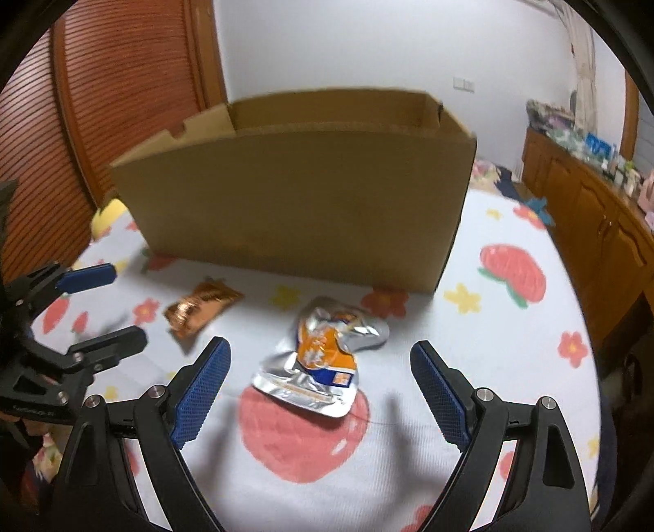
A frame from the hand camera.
**Question:** Pixel (x=375, y=306) closer than 0.3 m to the lens? Reply YES or NO.
**Answer:** YES

**Question:** Pixel (x=197, y=107): how much farther than the open cardboard box located at (x=302, y=201)?
**Answer:** 0.781 m

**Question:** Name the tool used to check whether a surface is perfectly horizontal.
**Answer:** spirit level

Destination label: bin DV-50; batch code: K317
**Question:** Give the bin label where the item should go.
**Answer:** DV-50

**Question:** In terms of depth, which comes first from the camera: pixel (x=329, y=68) or pixel (x=368, y=192)?
**Answer:** Pixel (x=368, y=192)

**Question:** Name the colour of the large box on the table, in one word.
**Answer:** brown

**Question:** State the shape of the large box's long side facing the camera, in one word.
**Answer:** rectangular

**Question:** please estimate depth for the copper foil packet located at (x=202, y=305)
**Answer:** 0.170 m

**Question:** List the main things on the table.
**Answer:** cardboard box, silver pouch, copper-coloured packet, patterned tablecloth

